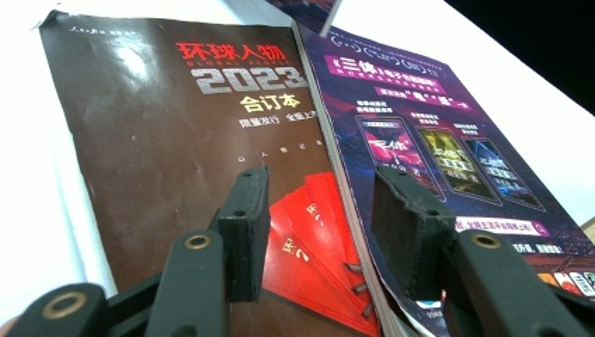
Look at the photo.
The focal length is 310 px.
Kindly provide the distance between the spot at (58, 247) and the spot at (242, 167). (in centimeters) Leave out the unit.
7.8
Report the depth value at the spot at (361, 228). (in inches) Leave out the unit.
5.6
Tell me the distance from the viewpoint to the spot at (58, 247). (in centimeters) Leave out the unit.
10.3
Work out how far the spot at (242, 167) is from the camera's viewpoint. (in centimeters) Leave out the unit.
15.1
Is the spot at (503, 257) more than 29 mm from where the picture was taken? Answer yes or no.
yes
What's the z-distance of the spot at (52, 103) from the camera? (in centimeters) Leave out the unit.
13.8
